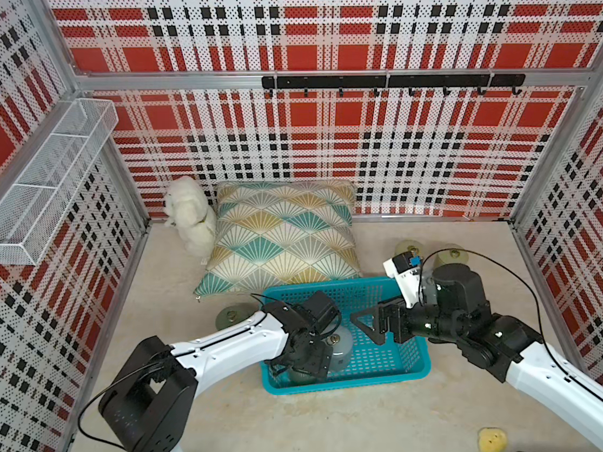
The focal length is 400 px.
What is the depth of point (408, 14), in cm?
82.8
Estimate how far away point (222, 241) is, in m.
0.992
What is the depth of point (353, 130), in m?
1.059
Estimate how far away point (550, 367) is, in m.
0.503
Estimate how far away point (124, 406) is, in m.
0.473
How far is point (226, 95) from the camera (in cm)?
97.1
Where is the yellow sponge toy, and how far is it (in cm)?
(491, 440), 80.1 cm
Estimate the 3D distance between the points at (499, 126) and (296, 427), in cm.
90.6
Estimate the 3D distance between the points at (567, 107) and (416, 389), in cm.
79.0
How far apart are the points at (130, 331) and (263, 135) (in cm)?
61.4
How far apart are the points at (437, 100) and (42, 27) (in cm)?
88.1
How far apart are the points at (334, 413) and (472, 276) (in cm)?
46.5
